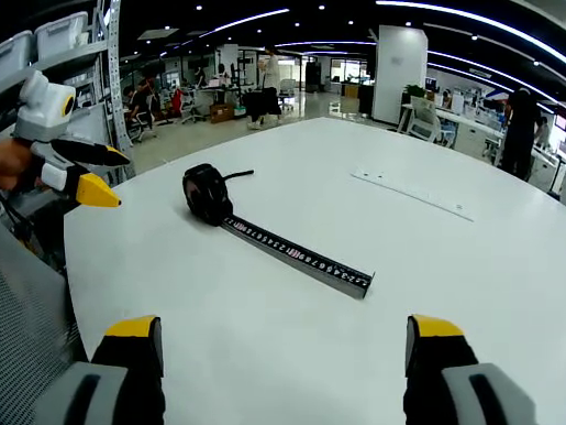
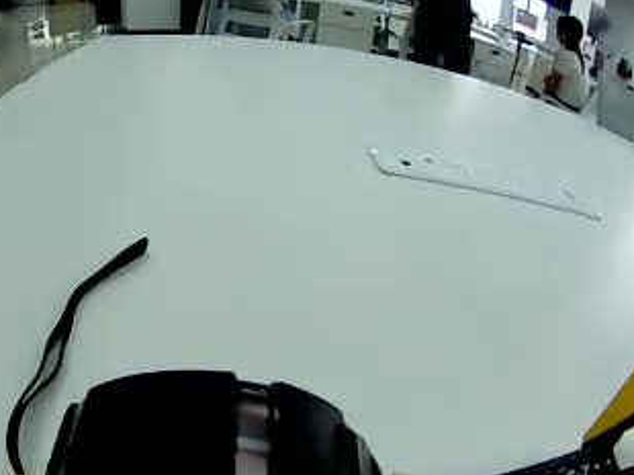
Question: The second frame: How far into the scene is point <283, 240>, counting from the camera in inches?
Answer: Somewhere near 10.4 inches.

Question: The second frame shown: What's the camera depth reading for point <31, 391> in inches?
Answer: Looks like 5.6 inches.

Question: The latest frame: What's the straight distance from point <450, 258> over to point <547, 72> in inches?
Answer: Around 139.1 inches, point to point.

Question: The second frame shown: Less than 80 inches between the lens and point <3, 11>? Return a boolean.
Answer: False

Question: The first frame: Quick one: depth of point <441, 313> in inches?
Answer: It's 8.1 inches away.

